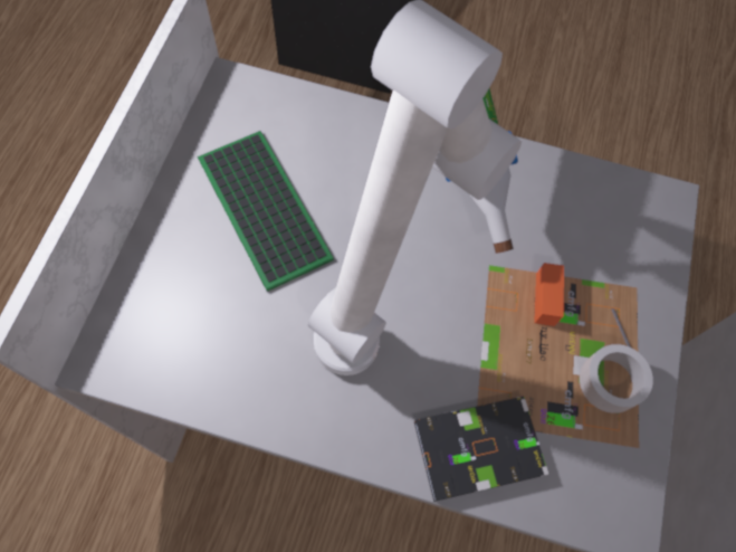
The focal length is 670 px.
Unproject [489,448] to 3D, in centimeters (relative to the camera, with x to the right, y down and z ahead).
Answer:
(18.9, 26.8, 104.7)

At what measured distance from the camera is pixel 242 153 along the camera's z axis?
1.244 m

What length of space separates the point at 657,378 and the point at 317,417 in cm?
56.9

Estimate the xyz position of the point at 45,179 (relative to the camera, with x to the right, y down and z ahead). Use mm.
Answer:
(-1062, -318, 2202)

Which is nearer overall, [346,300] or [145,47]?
[346,300]

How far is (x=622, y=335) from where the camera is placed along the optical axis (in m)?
1.150

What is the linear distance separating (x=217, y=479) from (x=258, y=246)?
0.948 m

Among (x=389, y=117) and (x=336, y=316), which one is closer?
(x=389, y=117)

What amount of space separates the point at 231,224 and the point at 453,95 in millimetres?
689

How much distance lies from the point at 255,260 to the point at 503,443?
20.08 inches

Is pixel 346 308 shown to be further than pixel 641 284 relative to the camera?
No

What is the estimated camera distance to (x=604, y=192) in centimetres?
126.3

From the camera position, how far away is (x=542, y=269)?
1152 millimetres

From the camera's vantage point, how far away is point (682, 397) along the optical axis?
1857 millimetres

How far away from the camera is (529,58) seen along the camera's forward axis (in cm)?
248.1

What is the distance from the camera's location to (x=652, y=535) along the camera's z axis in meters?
1.029

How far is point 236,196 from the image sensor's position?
1.209m
